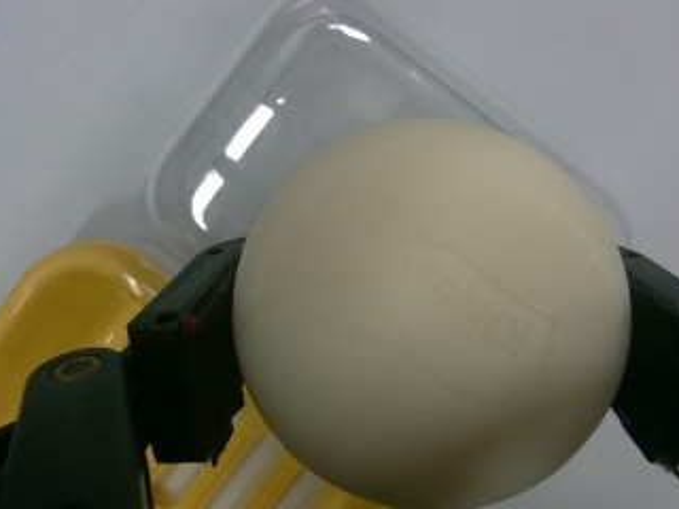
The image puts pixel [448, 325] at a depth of 6.8 cm.
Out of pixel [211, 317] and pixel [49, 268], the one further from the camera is pixel [49, 268].
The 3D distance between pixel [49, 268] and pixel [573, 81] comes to 16.6 cm.
